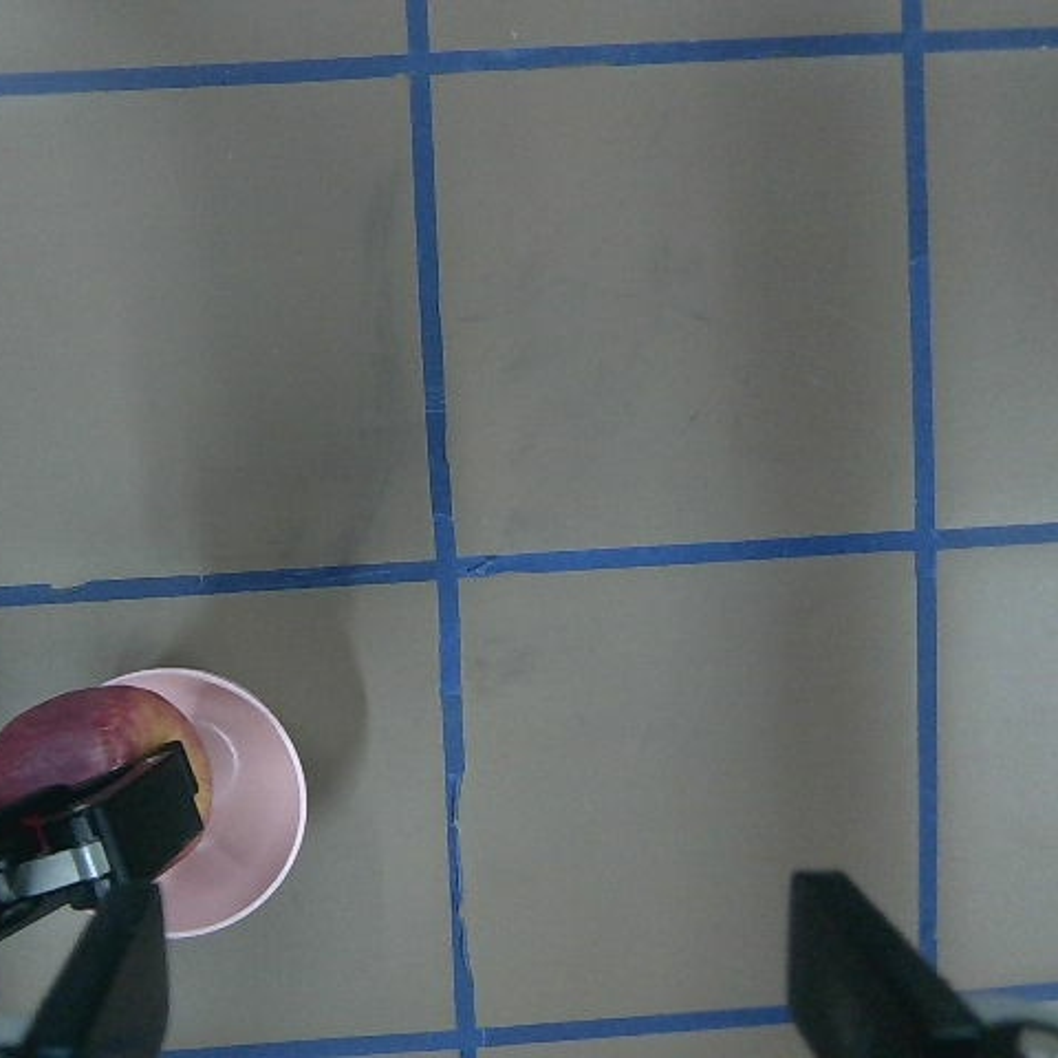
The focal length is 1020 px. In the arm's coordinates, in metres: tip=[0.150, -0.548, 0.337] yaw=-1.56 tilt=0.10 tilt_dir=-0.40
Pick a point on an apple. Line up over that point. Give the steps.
Apple: pixel (78, 737)
Going straight down, the gripper lands at: (399, 643)
Offset right in the image ≈ -0.120 m
Offset up in the image ≈ -0.016 m
Image right, in the arm's axes = (cos(yaw), sin(yaw)) = (cos(-1.56), sin(-1.56)) = (0.011, -1.000)
Image up, in the arm's axes = (-sin(yaw), cos(yaw)) = (1.000, 0.011)
Move = offset right × image right + offset up × image up = -0.120 × (0.011, -1.000) + (-0.016) × (1.000, 0.011) = (-0.017, 0.120) m
Goal = tip + move = (0.150, -0.548) + (-0.017, 0.120) = (0.133, -0.428) m
Distance to move = √((-0.017)² + 0.120²) = 0.121 m
Lined up to begin with (within 0.02 m)? 0.121 ≥ 0.02, so no
